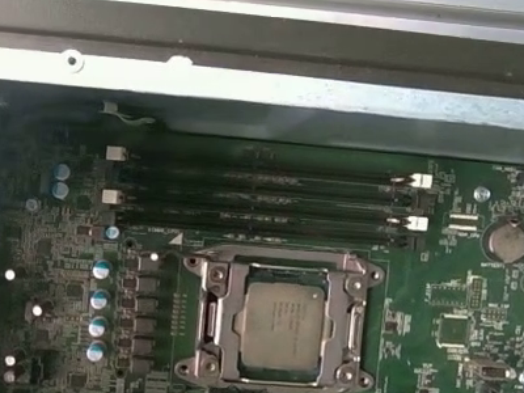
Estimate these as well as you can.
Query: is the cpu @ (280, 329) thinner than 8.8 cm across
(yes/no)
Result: Yes.
